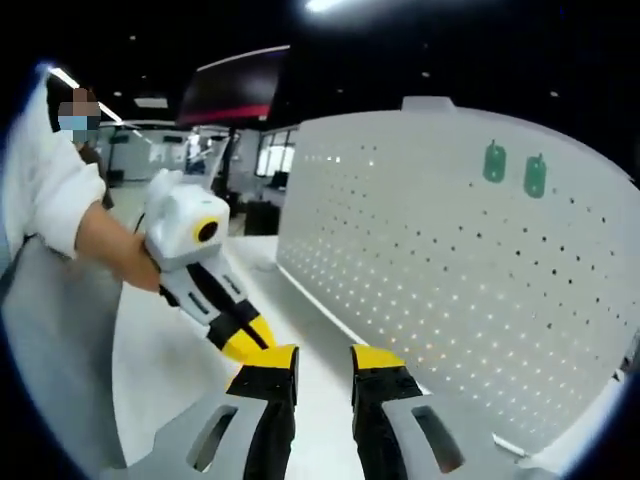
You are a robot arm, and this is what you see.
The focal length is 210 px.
is the surface at <424, 226> nearer to camera compared to the surface at <210, 143>
Yes.

Can you tell if the surface at <376, 234> is more than 19 cm away from the camera?
Yes.

So how far is the surface at <177, 156> from the surface at <236, 123>? I need it in centimetres.
502.5

is the surface at <322, 274> behind the surface at <222, 106> depth-wise
No.

Check whether the distance from the camera to the surface at <236, 123> exceeds 150 cm.
No.

How much distance separates the camera from the surface at <177, 156>? I need it in centimetres.
405.5

